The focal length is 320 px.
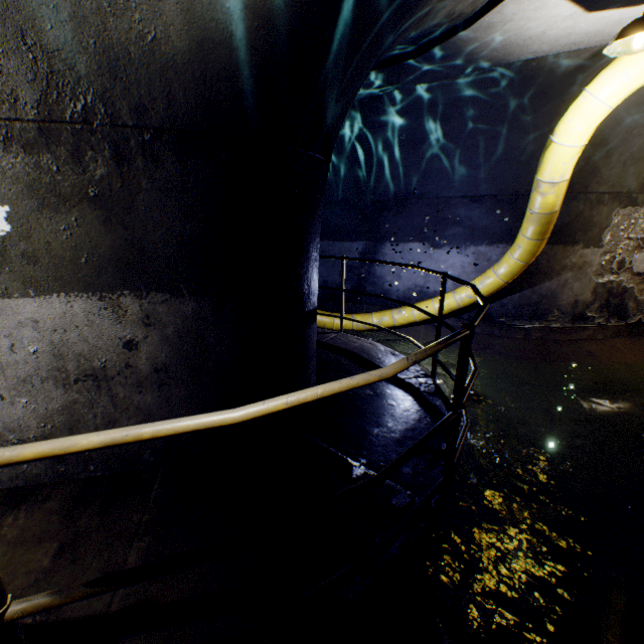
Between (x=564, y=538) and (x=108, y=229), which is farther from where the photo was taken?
(x=564, y=538)

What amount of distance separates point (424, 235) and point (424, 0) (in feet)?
16.4

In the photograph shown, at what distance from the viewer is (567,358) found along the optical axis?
611 cm

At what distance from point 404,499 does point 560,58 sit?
5.66 meters

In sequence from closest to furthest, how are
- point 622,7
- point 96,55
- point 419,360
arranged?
point 419,360
point 96,55
point 622,7

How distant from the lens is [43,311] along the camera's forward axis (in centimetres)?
195

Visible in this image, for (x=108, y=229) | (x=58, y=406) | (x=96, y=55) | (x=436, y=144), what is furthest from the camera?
(x=436, y=144)

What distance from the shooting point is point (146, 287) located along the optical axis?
2.02 m

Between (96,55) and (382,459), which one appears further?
(382,459)

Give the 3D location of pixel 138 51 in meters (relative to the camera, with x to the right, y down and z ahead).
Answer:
(-0.87, -1.29, 1.53)

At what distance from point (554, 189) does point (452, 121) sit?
221 cm

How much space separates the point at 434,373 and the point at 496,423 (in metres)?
1.52

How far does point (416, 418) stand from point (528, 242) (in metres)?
3.95

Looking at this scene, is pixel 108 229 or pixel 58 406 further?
pixel 58 406

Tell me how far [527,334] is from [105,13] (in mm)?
7464

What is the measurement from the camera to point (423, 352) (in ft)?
4.53

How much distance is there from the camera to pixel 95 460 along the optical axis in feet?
7.58

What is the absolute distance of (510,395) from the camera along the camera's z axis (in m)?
5.33

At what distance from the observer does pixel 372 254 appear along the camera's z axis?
792cm

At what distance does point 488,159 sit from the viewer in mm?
5805

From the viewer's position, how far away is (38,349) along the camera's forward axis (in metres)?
2.01

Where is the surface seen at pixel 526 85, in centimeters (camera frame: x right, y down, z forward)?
(296, -343, 466)

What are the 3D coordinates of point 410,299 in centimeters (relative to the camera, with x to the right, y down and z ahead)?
(211, -54, 773)
